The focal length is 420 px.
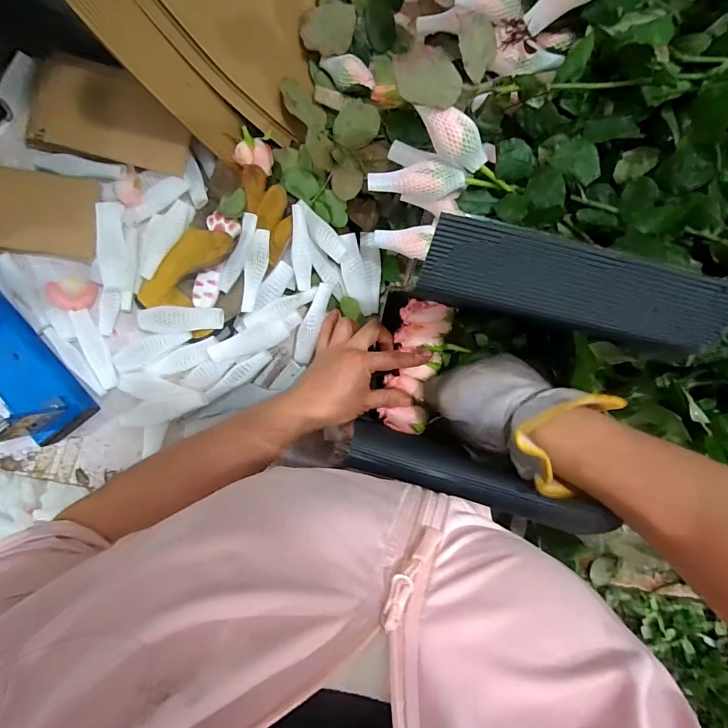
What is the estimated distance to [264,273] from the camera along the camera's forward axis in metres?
0.46

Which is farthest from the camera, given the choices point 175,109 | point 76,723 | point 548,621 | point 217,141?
point 217,141

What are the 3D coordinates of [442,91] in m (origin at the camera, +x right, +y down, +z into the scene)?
(0.062, -0.215, 0.332)

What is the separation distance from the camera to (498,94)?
378 millimetres

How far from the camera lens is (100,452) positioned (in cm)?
47.8

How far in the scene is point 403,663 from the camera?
0.540ft

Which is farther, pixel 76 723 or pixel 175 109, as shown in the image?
pixel 175 109

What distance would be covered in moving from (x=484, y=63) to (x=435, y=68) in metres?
0.05

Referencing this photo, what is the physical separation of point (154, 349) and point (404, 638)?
0.41 metres

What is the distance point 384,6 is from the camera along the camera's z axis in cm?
47.1

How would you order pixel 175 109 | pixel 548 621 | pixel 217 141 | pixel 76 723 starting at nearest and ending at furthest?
pixel 76 723 < pixel 548 621 < pixel 175 109 < pixel 217 141

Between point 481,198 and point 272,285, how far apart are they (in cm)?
23.4

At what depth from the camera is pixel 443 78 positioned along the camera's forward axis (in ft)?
1.08

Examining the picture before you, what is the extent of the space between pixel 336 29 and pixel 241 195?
0.21 m

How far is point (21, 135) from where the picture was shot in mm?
461

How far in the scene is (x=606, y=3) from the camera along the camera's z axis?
0.36m

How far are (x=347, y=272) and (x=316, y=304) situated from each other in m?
0.05

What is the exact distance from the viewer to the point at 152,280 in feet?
1.47

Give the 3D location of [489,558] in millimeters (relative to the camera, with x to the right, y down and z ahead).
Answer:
(64, 99, 213)

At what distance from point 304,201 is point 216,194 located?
0.10 m

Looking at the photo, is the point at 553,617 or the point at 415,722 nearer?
the point at 415,722

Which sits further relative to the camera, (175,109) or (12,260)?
(12,260)

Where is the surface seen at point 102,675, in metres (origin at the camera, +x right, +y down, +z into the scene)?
(-0.091, 0.108, 0.145)
